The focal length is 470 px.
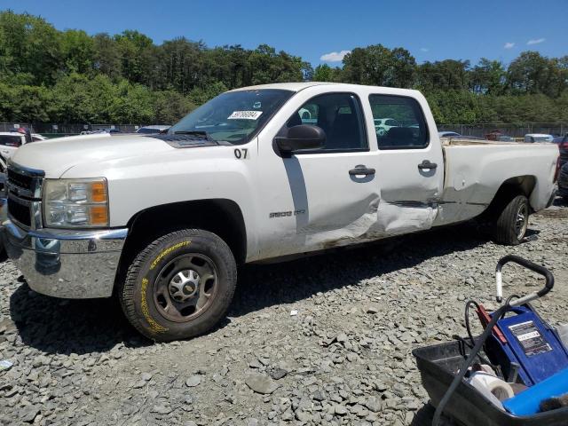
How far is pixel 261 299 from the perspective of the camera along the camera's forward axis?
14.3ft

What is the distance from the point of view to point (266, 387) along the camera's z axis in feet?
9.88

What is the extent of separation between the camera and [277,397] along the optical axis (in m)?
2.91

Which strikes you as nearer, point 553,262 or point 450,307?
point 450,307

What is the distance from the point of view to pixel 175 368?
3.18 metres

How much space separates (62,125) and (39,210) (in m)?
50.7

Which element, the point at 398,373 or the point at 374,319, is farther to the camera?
the point at 374,319

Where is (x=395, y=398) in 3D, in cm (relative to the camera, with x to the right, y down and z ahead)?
(69, 115, 291)

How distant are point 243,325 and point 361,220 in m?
1.46

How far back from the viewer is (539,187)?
6.27 meters

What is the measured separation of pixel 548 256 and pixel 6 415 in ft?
19.3

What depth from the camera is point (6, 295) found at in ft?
13.9

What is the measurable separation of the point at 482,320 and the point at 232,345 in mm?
1776

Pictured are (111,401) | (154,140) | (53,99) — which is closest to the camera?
(111,401)

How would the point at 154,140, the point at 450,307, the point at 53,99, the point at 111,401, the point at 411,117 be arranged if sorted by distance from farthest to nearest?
the point at 53,99
the point at 411,117
the point at 450,307
the point at 154,140
the point at 111,401

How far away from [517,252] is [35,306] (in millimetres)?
5534

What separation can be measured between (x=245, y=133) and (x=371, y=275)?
2.19 meters

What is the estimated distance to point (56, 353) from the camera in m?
3.31

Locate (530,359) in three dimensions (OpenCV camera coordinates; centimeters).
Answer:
(131, 78, 249)

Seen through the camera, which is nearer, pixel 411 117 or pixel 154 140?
pixel 154 140

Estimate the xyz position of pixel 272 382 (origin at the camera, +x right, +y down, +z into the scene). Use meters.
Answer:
(-0.07, 1.11, 3.06)

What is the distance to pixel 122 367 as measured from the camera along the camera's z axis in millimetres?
3191

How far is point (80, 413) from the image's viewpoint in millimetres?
2738
